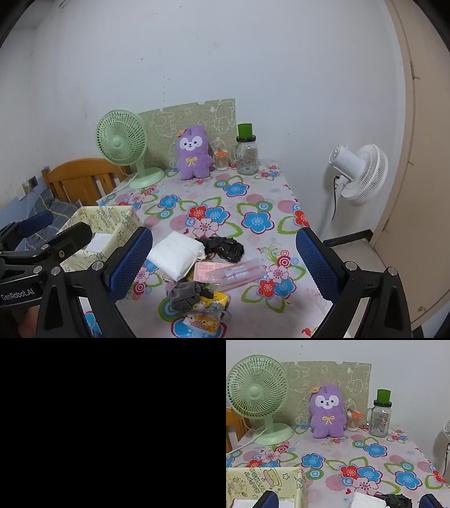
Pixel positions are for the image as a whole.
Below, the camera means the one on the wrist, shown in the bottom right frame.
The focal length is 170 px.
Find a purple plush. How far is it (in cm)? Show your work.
Position in the image: (327, 414)
Opposite edges: (310, 412), (344, 410)
Size in the image = sqrt((344 - 310)^2 + (412 - 410)^2) = 34 px
Physical size: about 13.6 cm
Depth = focal length * physical size / size in the image = 170 * 13.6 / 34 = 68.0 cm
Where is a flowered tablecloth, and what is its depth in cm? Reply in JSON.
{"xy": [373, 450], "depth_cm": 59.4}
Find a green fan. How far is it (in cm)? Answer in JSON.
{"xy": [256, 394], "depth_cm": 44.7}
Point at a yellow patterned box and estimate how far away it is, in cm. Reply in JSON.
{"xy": [249, 479], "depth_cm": 30.9}
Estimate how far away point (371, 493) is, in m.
0.41
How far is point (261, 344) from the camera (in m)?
0.56
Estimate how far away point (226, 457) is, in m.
0.49
